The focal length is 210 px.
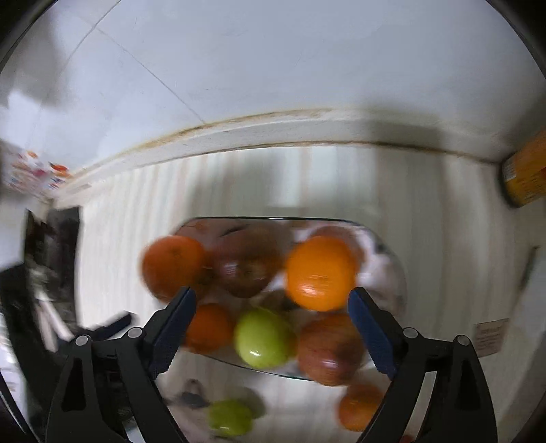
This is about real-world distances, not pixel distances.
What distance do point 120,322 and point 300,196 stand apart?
23.4 centimetres

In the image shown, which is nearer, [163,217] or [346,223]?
[346,223]

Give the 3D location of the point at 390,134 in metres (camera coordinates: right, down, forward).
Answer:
(0.124, -0.103, 0.178)

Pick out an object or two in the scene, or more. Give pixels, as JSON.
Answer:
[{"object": "orange", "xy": [360, 406]}]

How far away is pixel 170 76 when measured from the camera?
0.435 ft

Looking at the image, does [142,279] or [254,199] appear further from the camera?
[254,199]

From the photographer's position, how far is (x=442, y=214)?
17.0 cm

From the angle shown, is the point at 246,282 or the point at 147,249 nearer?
the point at 246,282

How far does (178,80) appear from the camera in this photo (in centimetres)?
14.1

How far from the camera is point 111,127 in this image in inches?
7.66

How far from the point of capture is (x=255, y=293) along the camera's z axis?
0.166 m

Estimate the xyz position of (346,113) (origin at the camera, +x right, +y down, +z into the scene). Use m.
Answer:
(0.072, -0.115, 0.174)

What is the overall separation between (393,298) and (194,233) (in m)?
0.214

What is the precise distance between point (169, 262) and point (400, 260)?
215 mm

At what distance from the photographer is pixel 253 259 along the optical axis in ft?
0.522

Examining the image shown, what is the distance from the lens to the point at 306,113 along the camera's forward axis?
0.605 feet

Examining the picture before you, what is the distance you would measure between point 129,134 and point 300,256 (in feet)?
0.903

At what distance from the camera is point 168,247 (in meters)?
0.176
